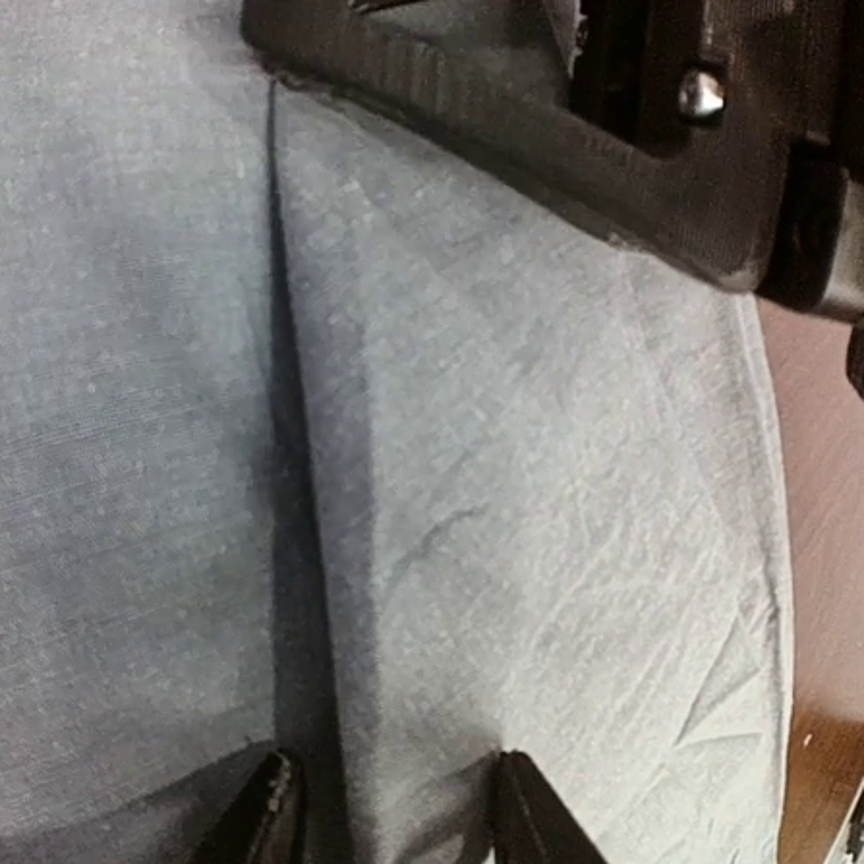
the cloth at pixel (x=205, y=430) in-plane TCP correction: Left 3 centimetres, up 5 centimetres
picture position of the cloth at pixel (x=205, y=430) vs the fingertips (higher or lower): Higher
